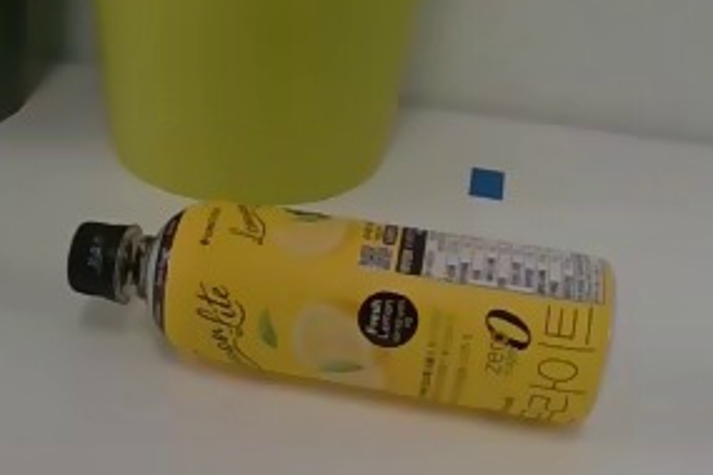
Give me the longest visible dimension of the yellow-labelled bottle seen at (396,311). In millimetres, please.

201

Measure the width of the yellow-labelled bottle seen at (396,311) from the image. In millimetres, please.

61

Let me know the depth of the yellow-labelled bottle seen at (396,311). In millimetres, please.

349

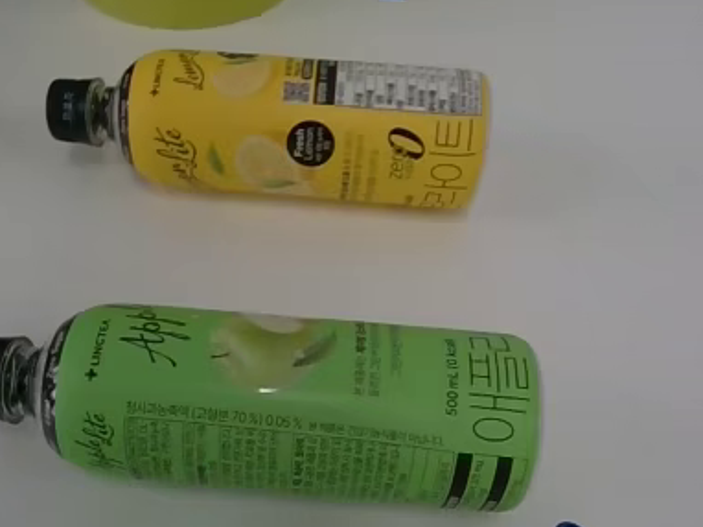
Give me the longest visible dimension of the yellow-label bottle seen at (271,126). In millimetres, please.

204

Measure the width of the yellow-label bottle seen at (271,126) from the image. In millimetres, please.

62

Let me know the depth of the yellow-label bottle seen at (271,126). In millimetres, please.

317

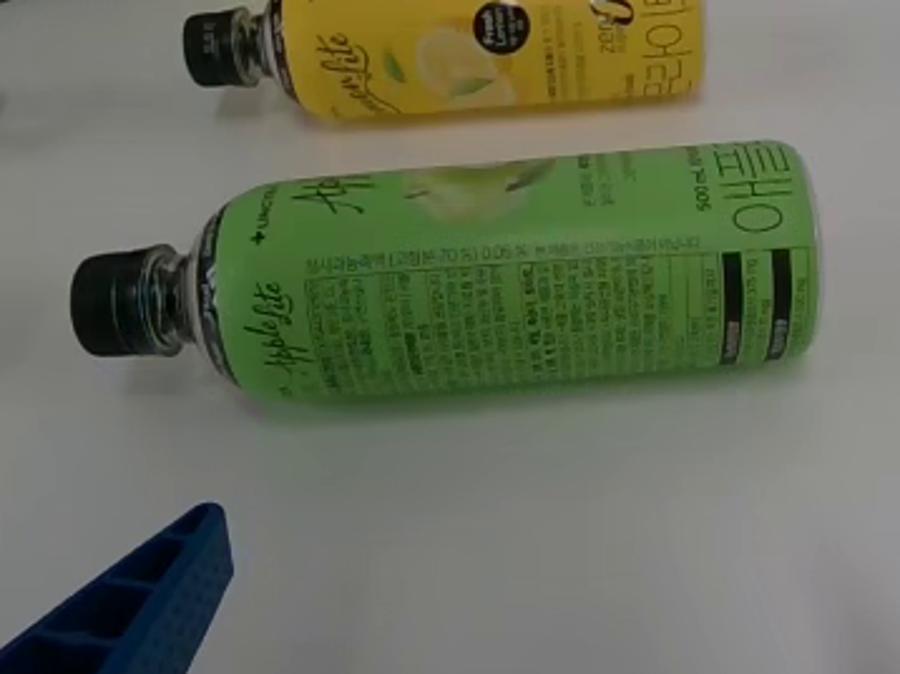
Give me the longest visible dimension of the green bottle seen at (556,270). In millimetres, please.

202

Measure the width of the green bottle seen at (556,270) from the image. In millimetres, please.

60

Let me know the depth of the green bottle seen at (556,270). In millimetres, please.

254

